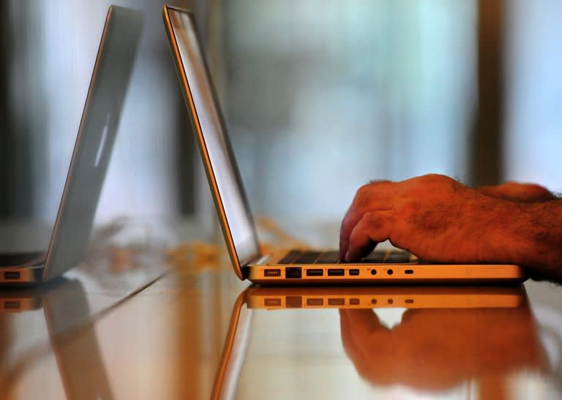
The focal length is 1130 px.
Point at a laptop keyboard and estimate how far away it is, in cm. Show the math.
Location: (336, 257)
Opposite edges: (277, 261), (410, 257)
Apparent size = √((410 - 277)² + (261 - 257)²) = 133 px
Actual size ≈ 11.5 cm
Depth = focal length · actual size / apparent size = 1130 · 11.5 / 133 = 97.7 cm
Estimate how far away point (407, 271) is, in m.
0.851
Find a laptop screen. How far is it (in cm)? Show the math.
Location: (216, 140)
Opposite edges: (176, 10), (249, 261)
Apparent size = √((249 - 176)² + (261 - 10)²) = 261 px
Actual size ≈ 21.3 cm
Depth = focal length · actual size / apparent size = 1130 · 21.3 / 261 = 92.2 cm
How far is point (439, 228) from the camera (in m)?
0.862
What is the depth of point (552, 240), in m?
0.828
